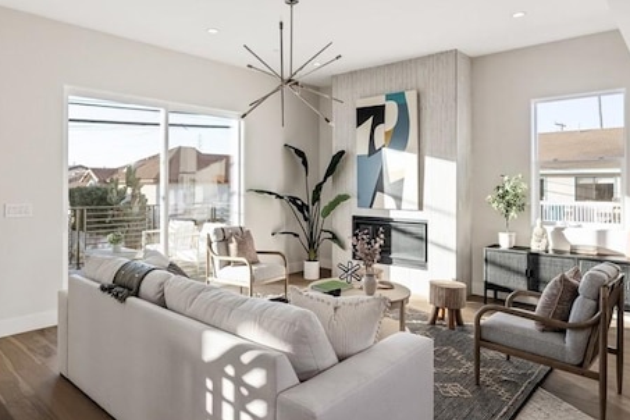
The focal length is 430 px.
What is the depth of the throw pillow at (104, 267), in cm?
286.6
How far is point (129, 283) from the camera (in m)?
2.569
